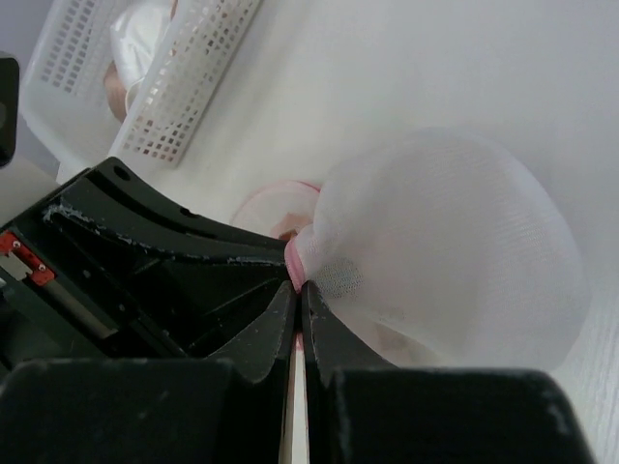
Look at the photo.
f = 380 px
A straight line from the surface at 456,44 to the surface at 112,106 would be 40.6 cm long.
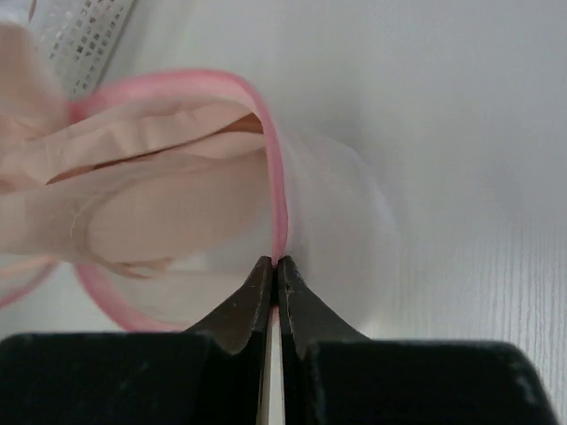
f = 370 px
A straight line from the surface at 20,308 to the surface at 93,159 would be 32.0 cm long.
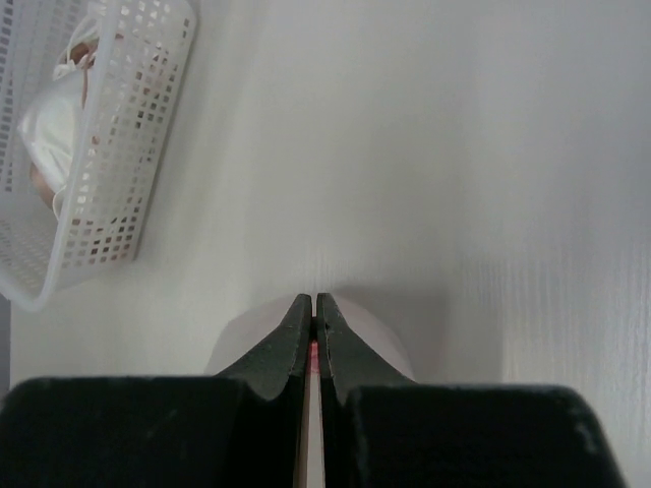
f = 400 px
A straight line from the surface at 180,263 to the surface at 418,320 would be 24.9 cm long.
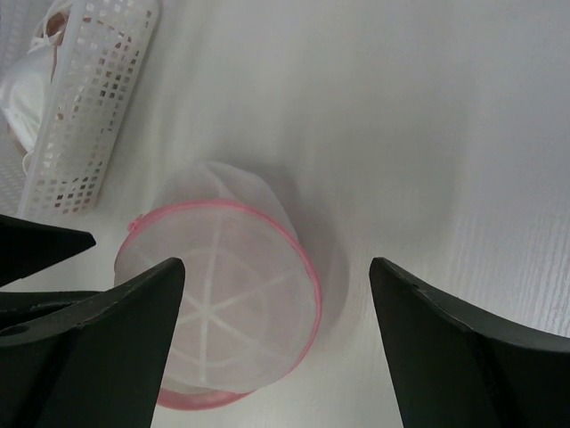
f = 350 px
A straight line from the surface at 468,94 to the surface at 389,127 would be 5.7 cm long.
